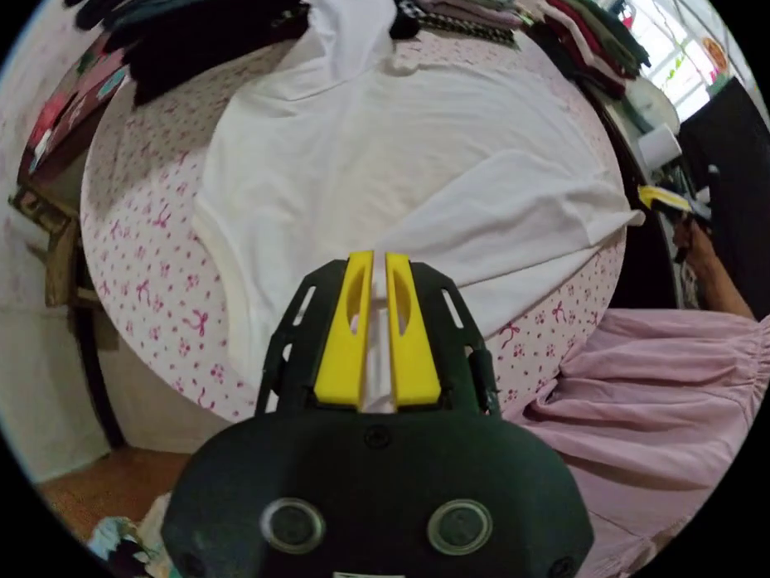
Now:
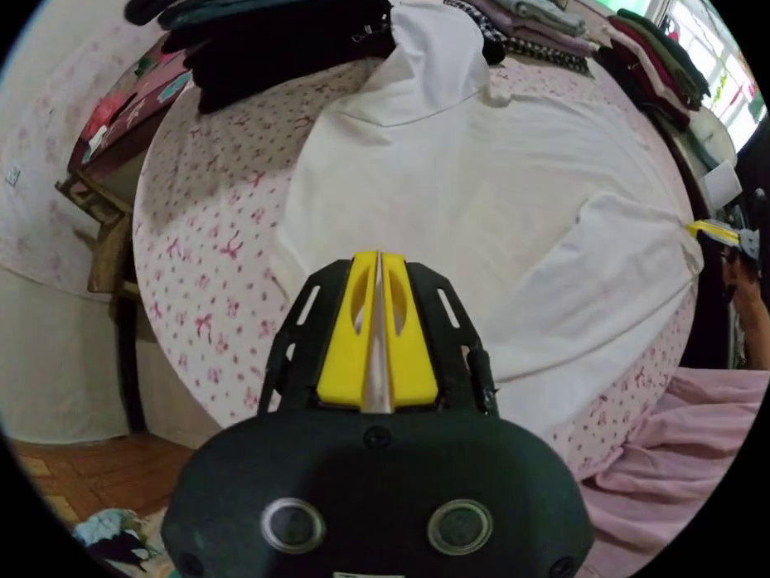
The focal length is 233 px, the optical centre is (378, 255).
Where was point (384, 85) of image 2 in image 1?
[295, 64]
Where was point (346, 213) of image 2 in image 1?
[252, 176]
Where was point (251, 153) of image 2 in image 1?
[178, 136]
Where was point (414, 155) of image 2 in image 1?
[314, 122]
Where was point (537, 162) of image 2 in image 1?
[433, 120]
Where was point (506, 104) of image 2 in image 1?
[410, 73]
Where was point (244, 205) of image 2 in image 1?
[172, 181]
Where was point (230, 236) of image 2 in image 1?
[161, 210]
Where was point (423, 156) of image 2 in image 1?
[322, 122]
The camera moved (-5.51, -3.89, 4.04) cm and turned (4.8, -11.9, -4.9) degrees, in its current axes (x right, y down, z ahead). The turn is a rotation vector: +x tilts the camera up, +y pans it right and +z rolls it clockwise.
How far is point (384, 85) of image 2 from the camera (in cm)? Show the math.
Same point in image 1: (295, 64)
Lens distortion: too large to triangulate
Estimated depth ≈ 31.8 cm
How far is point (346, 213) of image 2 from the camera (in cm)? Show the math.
Same point in image 1: (252, 176)
Lens distortion: too large to triangulate
Estimated depth ≈ 23.8 cm
